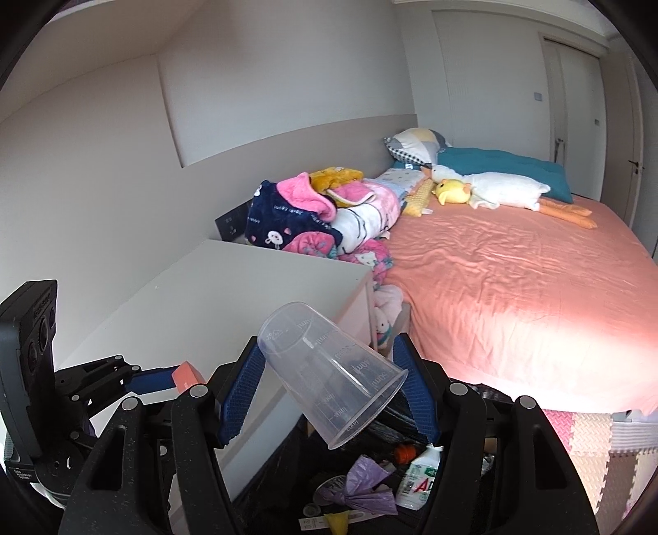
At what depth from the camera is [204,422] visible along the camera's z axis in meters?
0.06

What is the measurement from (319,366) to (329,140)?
3.881ft

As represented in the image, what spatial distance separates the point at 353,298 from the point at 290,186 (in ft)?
1.40

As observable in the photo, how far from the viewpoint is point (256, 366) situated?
0.325 ft

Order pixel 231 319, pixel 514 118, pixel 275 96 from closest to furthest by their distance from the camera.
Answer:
pixel 231 319, pixel 275 96, pixel 514 118

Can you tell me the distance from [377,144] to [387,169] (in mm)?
246

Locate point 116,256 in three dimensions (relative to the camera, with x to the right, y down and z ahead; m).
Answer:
(-0.504, -0.048, 0.438)

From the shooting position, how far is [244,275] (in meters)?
0.46

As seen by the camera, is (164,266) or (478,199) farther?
(478,199)

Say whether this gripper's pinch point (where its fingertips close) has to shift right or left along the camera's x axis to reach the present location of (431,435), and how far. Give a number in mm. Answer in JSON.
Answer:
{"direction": "right", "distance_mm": 30}

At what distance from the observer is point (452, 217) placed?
1.11 metres

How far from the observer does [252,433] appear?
0.23 m

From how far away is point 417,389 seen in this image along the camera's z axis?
0.263 feet

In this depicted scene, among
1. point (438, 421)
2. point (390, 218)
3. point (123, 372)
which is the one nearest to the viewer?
point (438, 421)

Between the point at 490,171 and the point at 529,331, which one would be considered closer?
the point at 529,331

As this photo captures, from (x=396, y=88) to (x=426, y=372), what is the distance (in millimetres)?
2400

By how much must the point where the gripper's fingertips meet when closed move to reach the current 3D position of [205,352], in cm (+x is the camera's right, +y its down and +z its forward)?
(-17.7, 6.9, 18.6)

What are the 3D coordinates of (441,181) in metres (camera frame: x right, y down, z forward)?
(0.637, -0.541, 1.264)

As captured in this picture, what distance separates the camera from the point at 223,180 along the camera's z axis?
0.66 metres

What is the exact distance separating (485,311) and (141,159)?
1.03m

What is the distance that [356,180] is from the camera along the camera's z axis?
36.93 inches

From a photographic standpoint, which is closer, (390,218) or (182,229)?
(182,229)

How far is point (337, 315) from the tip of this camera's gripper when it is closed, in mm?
213

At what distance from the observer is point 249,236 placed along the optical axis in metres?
0.73

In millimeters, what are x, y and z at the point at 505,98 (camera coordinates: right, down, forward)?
(1798, -1826, 1603)

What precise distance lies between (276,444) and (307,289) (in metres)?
0.24

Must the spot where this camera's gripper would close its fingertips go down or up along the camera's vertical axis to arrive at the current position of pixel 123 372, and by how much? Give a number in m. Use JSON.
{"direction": "down", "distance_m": 0.037}
